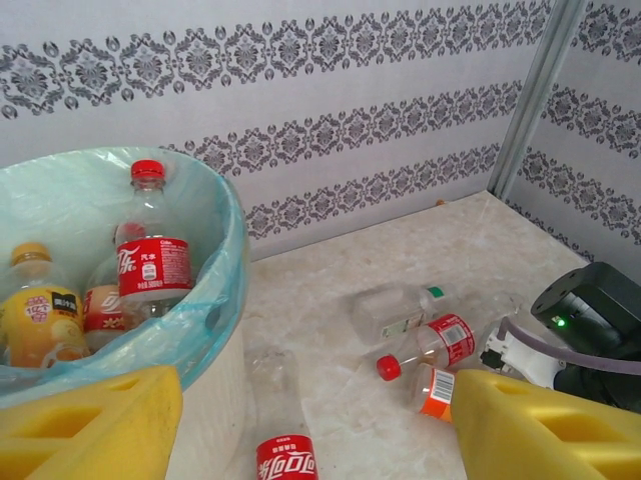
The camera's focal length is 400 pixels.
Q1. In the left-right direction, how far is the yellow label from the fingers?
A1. 21.8 centimetres to the left

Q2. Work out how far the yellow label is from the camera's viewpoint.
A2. 30.9 centimetres

